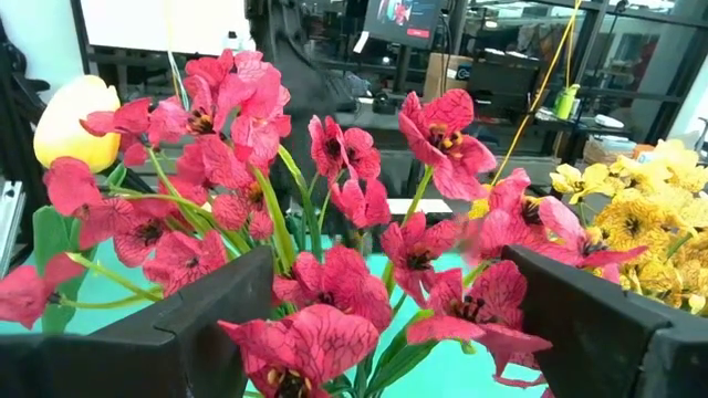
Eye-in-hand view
Report the depth value at the spot at pixel column 633, row 179.
(A) 472 mm
(B) 1023 mm
(C) 218 mm
-> (C) 218 mm
Depth to the spot at pixel column 630, row 281, please.
(A) 178 mm
(B) 277 mm
(C) 669 mm
(D) 430 mm
-> (A) 178 mm
Roughly how much farther back than the spot at pixel column 49, row 142 is the spot at pixel column 112, row 77?
(A) 1317 mm
(B) 1876 mm
(C) 3804 mm
(D) 2671 mm
-> (D) 2671 mm
How far off is the spot at pixel column 123, row 355 from whoever took this picture?
(A) 46 mm
(B) 87 mm
-> (A) 46 mm
250 mm — is the spot at pixel column 16, row 228 closer than that to the camera?
(A) Yes
(B) No
-> (B) No
Depth reading at the spot at pixel column 660, row 22?
(A) 3588 mm
(B) 1717 mm
-> (A) 3588 mm
